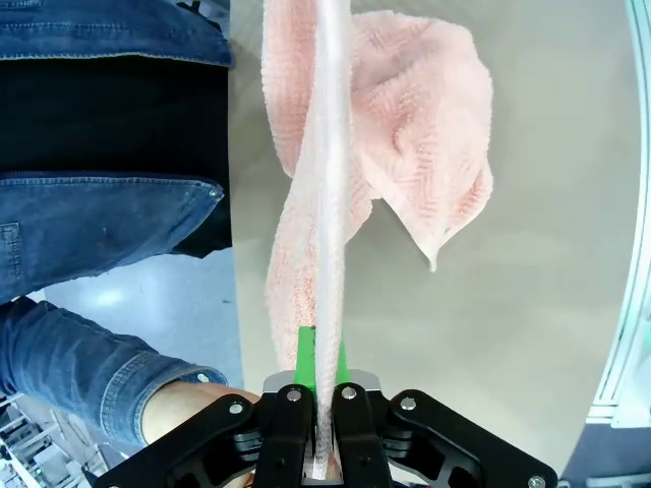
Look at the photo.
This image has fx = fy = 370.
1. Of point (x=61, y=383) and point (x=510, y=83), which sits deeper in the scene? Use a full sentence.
Of the pair point (x=61, y=383) and point (x=510, y=83), the one farther out is point (x=510, y=83).
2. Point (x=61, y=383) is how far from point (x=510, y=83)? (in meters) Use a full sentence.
The 3D distance between point (x=510, y=83) and point (x=61, y=383) comes to 0.596 metres.
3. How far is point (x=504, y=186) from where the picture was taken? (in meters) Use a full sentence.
Point (x=504, y=186) appears at a camera distance of 0.423 metres.
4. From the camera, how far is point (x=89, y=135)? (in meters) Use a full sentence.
The range from the camera to point (x=89, y=135) is 0.319 metres.
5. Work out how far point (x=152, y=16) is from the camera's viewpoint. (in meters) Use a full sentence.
From the viewpoint of this photo, point (x=152, y=16) is 0.356 metres away.
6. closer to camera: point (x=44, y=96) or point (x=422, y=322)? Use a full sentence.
Weighing point (x=44, y=96) against point (x=422, y=322) for camera distance, the nearer is point (x=44, y=96).
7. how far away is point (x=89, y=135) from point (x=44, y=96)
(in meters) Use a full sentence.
As the crow flies, point (x=44, y=96) to point (x=89, y=135) is 0.069 metres.
